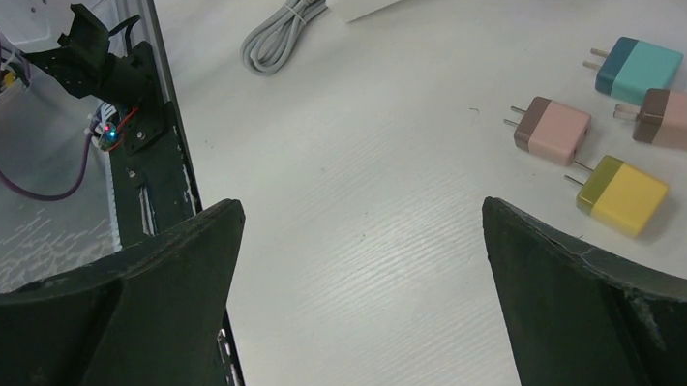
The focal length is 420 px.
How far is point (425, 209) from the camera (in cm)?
36.6
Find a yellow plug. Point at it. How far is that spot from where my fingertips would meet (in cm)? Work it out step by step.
Where the fingertips would meet: at (360, 206), depth ≈ 15.0 cm
Yellow plug: at (621, 195), depth ≈ 28.2 cm
Forward = object depth - fingertip depth = 28.2 - 15.0 = 13.2 cm
Right of the fingertips ≈ 17.6 cm
Down from the fingertips ≈ 0.8 cm
Distance = sqrt(forward^2 + right^2 + down^2) = sqrt(13.2^2 + 17.6^2 + 0.8^2) = 22.0 cm
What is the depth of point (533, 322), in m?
0.105
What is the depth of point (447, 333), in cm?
32.1
